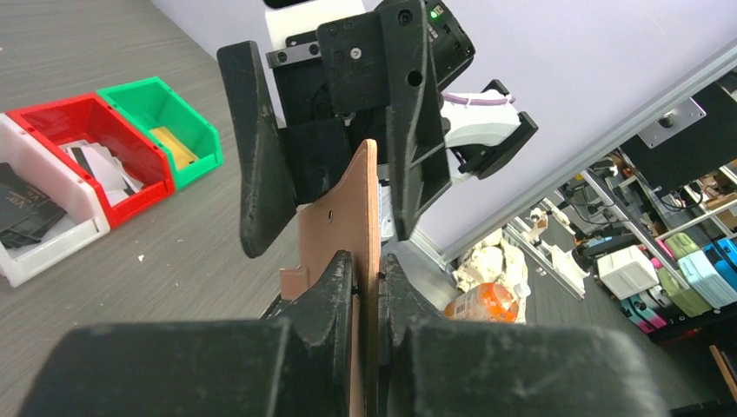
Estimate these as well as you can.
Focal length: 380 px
**Question:** is the surface at (193, 116) more distant from the lens than the surface at (149, 229)
**Answer:** yes

**Question:** Tell me how far into the scene the surface at (607, 18) sits, measured from the camera. (in cm)
**Answer:** ~66.8cm

**Question:** Order the surface at (102, 107) and the surface at (680, 340) by distance to the camera: which is closest?
**Answer:** the surface at (102, 107)

